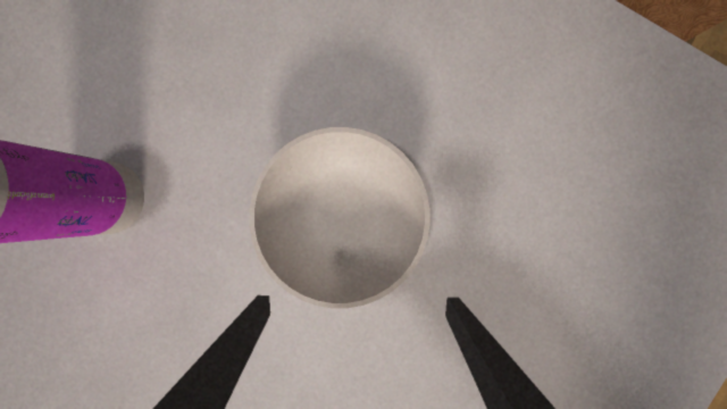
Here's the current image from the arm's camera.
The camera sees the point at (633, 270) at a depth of 7.6 in.
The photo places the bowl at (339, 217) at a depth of 7.6 in.
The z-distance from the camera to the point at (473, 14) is 7.9 in.
